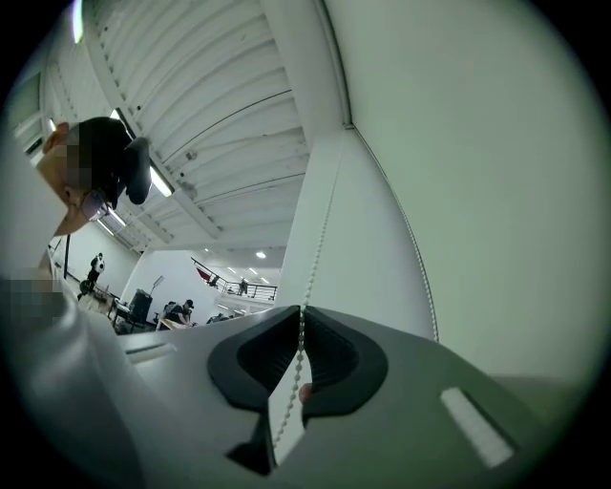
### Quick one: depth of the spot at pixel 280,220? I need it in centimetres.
177.6 cm.

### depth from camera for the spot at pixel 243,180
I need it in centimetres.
The camera is 137.3 cm from the spot at pixel 243,180.

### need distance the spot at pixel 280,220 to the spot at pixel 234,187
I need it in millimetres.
Close to 661 mm.

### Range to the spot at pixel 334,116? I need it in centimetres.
It's roughly 64.4 cm from the lens.

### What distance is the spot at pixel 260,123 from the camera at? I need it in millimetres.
The spot at pixel 260,123 sits about 919 mm away.

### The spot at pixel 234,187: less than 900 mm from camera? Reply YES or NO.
NO

